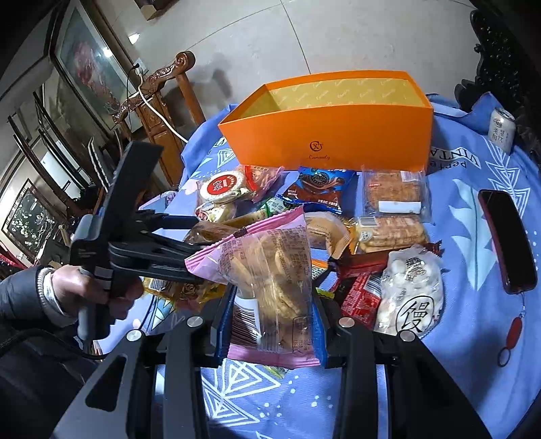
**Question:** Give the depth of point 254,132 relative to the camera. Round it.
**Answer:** About 31 centimetres from the camera.

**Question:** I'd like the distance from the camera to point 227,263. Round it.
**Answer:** Around 10 centimetres.

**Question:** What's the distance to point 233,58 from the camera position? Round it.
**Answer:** I'd say 47 centimetres.

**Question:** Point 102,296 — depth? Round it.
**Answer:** 15 centimetres or so.

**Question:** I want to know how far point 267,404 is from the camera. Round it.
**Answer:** I'd say 15 centimetres.

